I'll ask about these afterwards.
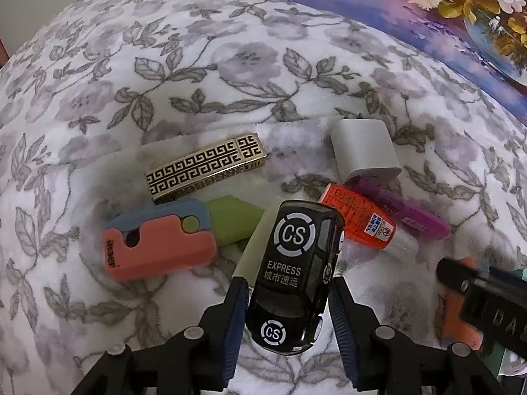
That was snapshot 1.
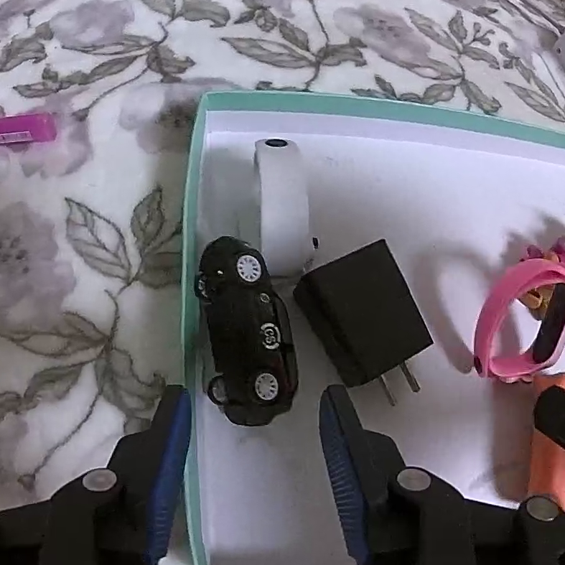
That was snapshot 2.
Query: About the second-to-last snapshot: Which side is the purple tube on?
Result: Right.
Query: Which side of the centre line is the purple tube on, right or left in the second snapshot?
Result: Left.
